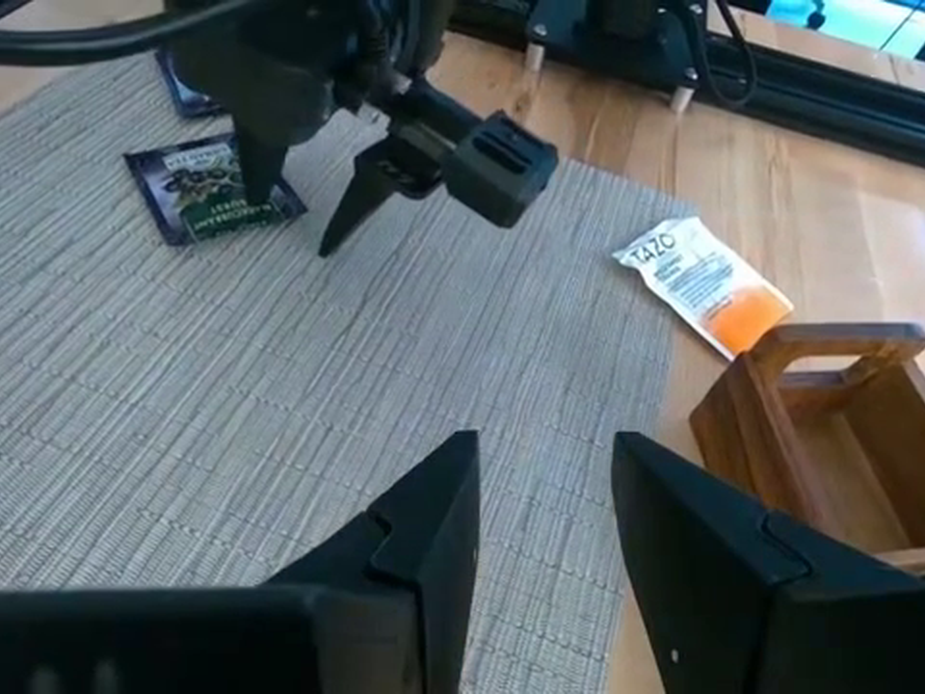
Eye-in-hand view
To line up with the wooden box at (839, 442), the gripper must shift right.
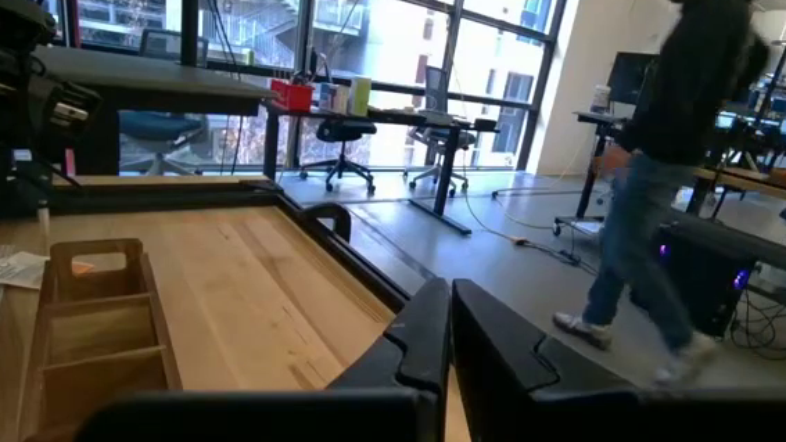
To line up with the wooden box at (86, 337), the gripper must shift left.
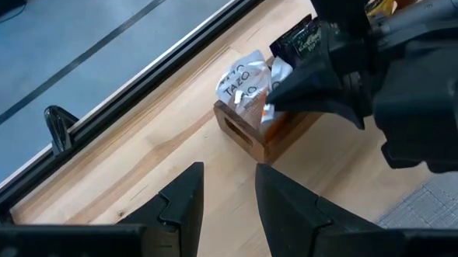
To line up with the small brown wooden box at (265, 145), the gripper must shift right.
